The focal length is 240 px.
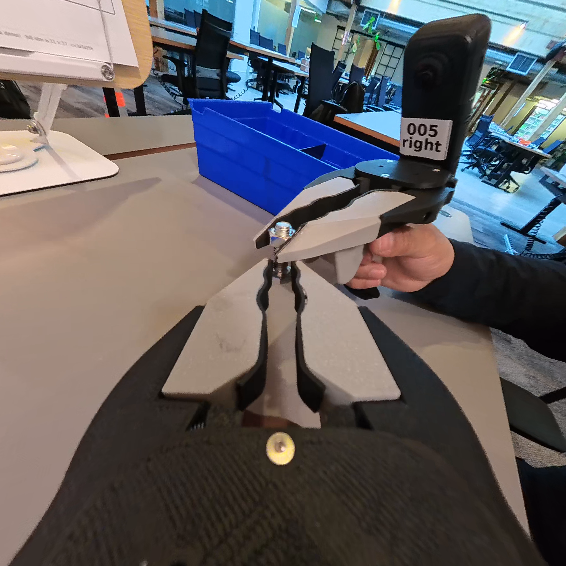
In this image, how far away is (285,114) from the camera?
46.6cm

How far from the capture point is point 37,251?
0.217 m

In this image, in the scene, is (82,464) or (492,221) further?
(492,221)

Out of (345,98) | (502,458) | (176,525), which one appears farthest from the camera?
(345,98)

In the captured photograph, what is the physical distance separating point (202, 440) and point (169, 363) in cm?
2.9

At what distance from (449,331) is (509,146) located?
272.68 inches

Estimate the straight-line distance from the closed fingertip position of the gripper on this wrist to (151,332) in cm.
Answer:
12.4

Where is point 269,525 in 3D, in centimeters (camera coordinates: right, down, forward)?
(-0.2, 4.1, 4.0)

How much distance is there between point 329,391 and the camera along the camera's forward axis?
66mm

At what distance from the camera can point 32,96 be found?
239.3cm

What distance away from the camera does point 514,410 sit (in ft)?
1.339

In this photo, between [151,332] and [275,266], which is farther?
[151,332]

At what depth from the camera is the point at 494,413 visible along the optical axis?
215mm

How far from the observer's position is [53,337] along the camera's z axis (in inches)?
6.69

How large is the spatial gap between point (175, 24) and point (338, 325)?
16.734 ft

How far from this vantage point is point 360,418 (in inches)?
2.39

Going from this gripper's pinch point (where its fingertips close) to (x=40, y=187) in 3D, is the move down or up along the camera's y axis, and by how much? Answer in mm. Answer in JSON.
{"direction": "up", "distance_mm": 96}

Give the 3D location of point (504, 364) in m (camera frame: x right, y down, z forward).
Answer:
(1.303, 0.479, 1.396)

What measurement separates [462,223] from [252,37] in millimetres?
5672

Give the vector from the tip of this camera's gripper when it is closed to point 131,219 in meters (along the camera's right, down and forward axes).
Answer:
(-0.179, -0.061, 0.129)

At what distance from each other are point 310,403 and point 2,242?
1.003ft

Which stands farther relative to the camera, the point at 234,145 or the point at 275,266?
the point at 234,145

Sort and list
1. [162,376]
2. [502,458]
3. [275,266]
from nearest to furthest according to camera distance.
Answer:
[162,376]
[275,266]
[502,458]

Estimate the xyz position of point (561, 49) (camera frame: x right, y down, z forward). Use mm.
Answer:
(5588, -4694, 4766)

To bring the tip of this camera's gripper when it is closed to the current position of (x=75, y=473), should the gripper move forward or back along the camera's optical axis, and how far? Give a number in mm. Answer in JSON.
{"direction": "back", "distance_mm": 104}

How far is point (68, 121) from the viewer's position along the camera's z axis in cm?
42.4

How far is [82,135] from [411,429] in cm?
57.4
